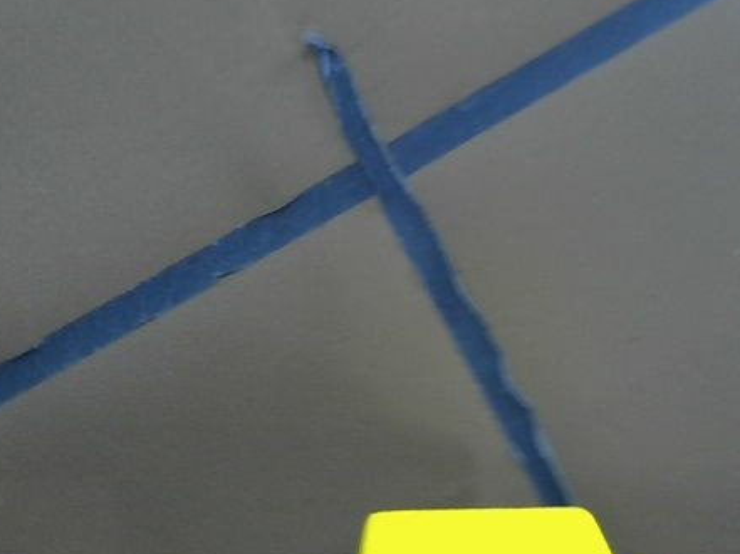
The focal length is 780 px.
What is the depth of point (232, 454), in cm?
20.0
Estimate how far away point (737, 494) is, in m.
0.200
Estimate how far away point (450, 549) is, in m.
0.153
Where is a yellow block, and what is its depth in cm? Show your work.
Pixel: (541, 541)
Edge pixels: (361, 543), (606, 543)
Size in the image = 606 - 361 = 245 px
Actual size ≈ 4.8 cm
Distance = focal length · actual size / size in the image = 780 · 4.8 / 245 = 15.3 cm
